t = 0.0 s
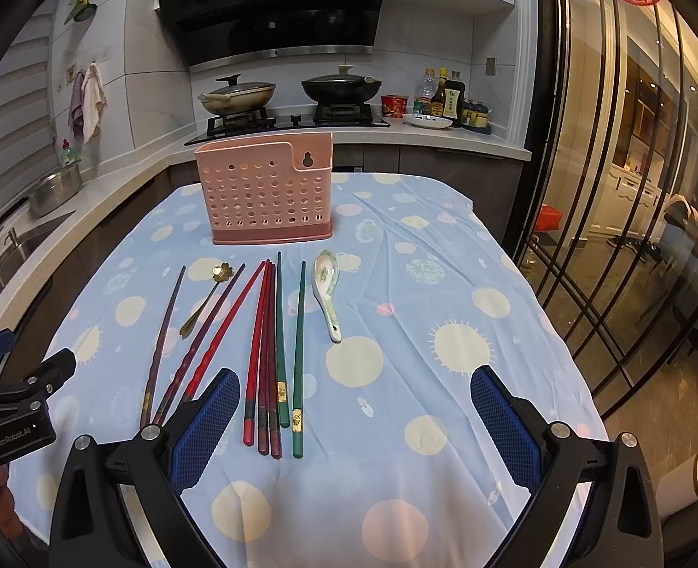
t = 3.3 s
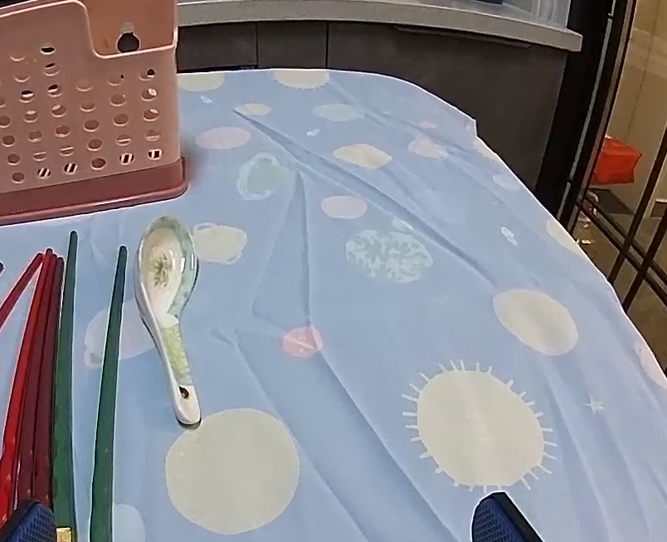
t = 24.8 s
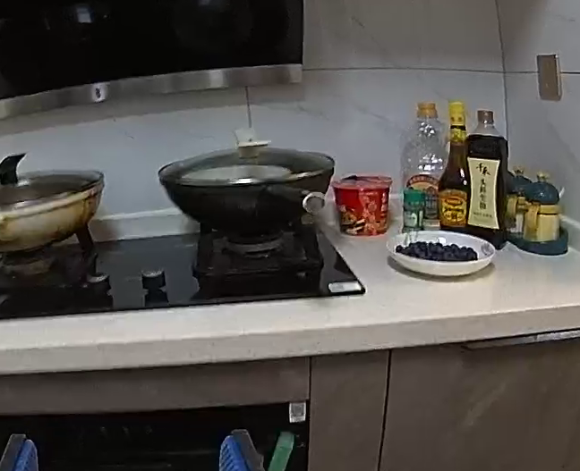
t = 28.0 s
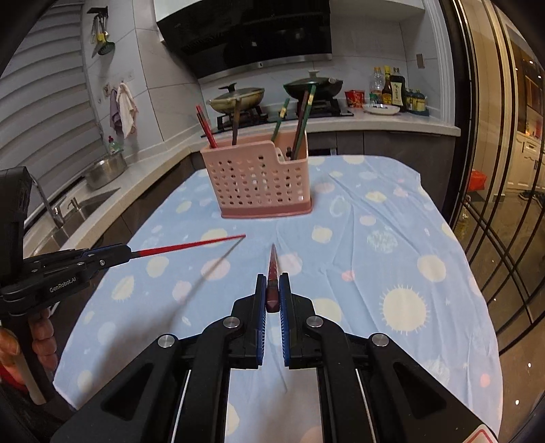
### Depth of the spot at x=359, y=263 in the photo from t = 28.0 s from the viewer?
0.275 metres, roughly.

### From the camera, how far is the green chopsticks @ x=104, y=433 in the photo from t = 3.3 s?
Estimated at 0.183 metres.

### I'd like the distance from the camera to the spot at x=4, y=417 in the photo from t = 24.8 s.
Estimated at 0.735 metres.

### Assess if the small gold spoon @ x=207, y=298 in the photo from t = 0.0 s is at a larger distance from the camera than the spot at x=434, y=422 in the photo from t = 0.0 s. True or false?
true

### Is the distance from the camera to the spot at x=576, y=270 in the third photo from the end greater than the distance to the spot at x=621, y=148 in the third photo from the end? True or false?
false

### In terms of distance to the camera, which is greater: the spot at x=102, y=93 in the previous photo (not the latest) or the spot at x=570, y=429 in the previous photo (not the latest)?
The spot at x=102, y=93 in the previous photo (not the latest), by depth.

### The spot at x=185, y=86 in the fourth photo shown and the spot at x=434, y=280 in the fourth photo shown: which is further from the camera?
Probably the spot at x=185, y=86 in the fourth photo shown.

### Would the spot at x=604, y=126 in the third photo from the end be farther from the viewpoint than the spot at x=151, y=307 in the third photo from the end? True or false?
true

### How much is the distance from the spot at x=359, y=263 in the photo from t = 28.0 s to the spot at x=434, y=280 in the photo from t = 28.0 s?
I get 0.115 metres.

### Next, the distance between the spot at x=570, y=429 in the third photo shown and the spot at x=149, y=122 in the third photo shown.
It's about 1.076 metres.

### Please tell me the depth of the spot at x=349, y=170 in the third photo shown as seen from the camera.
1.305 metres from the camera.

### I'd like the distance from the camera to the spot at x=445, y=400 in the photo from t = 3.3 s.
0.217 metres from the camera.

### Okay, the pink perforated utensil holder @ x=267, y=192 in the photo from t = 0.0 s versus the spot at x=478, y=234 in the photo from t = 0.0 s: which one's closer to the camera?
Should be the pink perforated utensil holder @ x=267, y=192 in the photo from t = 0.0 s.

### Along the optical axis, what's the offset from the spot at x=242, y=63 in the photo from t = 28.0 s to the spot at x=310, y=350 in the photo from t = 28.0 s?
Close to -0.944 metres.

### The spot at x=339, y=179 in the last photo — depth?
The spot at x=339, y=179 in the last photo sits about 0.471 metres away.

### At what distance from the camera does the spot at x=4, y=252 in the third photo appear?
0.927 metres.

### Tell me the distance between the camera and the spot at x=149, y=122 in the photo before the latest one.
Close to 1.214 metres.

